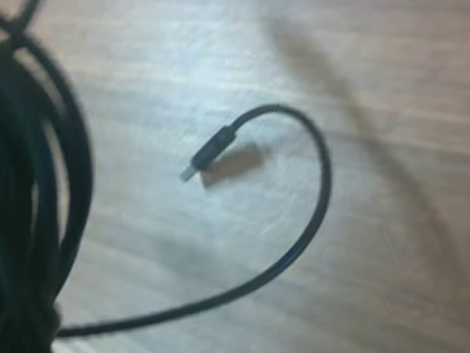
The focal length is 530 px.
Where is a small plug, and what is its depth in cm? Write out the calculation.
Location: (222, 140)
Opposite edges: (182, 180), (233, 129)
Size in pixels = √((233 − 182)² + (180 − 129)²) = 72 px
Real size ≈ 3.5 cm
Distance = focal length × real size / size in pixels = 530 × 3.5 / 72 = 25.8 cm
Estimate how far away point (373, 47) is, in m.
0.21
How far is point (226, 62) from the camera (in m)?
0.25
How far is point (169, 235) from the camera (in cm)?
25.5
